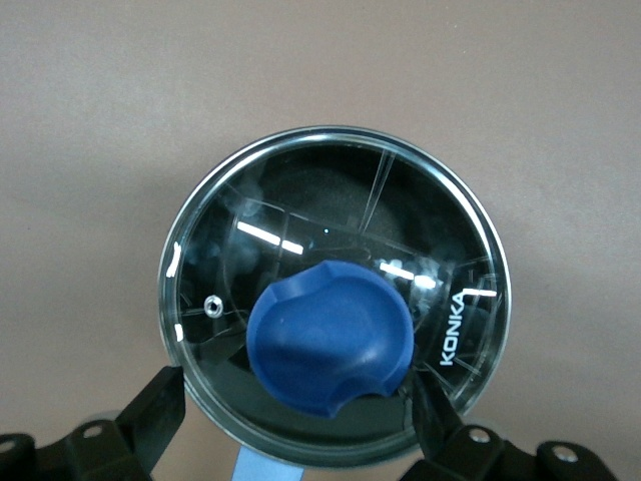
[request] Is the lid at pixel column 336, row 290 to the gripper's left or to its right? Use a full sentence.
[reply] With the gripper as reference, the lid at pixel column 336, row 290 sits to the right.
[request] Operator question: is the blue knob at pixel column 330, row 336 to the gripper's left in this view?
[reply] No.
